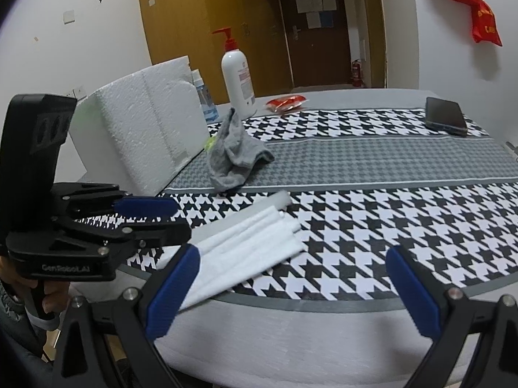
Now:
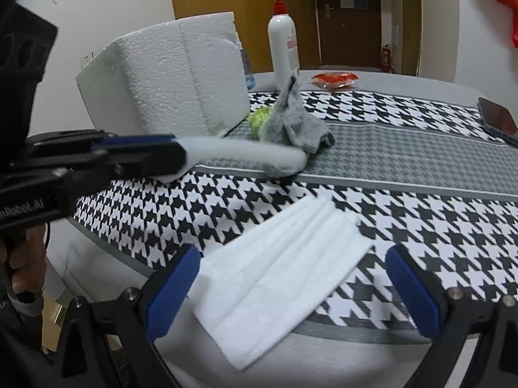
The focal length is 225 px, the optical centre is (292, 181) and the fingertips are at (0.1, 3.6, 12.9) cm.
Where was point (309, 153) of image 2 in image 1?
[247, 169]
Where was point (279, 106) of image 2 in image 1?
[221, 134]
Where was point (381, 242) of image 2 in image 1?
[301, 232]
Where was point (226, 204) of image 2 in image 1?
[185, 215]
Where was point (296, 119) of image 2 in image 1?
[234, 143]
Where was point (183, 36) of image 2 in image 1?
[146, 84]
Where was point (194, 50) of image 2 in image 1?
[156, 94]
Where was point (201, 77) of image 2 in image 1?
[163, 116]
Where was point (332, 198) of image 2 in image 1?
[265, 203]
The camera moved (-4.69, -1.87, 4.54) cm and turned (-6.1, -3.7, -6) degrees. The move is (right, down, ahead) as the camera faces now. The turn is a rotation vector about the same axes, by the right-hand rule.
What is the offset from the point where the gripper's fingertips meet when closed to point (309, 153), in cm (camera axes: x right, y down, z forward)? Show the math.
In image 1: (247, 169)
Lens distortion: small
Without the rotation = (247, 169) rotated by (6.1, 3.7, 6) degrees = (264, 141)
Disparity in x = 264 - 309 = -45 px
Pixels from centre = 264 - 292 = -28 px
Depth = (focal length * move right - pixels from centre * move ahead) / disparity = (225 * (-4.69) - (-28) * 4.54) / (-45) = (-1055.25 - (-127.12)) / (-45) = -928.13 / (-45) = 20.6 cm
Right of the camera = (x - centre x) * depth / focal length = (309 - 292) * 20.6 / 225 = 1.6 cm
Down from the camera = (y - centre y) * depth / focal length = (153 - 181) * 20.6 / 225 = -2.6 cm
From the fingertips = (right, down, depth) - fingertips = (1.6, -2.6, 20.6) - (0.1, 3.6, 12.9) = (1.5, -6.2, 7.7) cm
Between the fingers? no
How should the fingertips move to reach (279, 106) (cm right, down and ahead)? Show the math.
In image 1: (221, 134)
Lens distortion: too large to triangulate
Depth by eye ≈ 19.9 cm
Right of the camera ≈ -1.2 cm
Down from the camera ≈ -6.9 cm
From the fingertips = (right, down, depth) - fingertips = (-1.2, -6.9, 19.9) - (0.1, 3.6, 12.9) = (-1.3, -10.5, 7.0) cm
Between the fingers? no
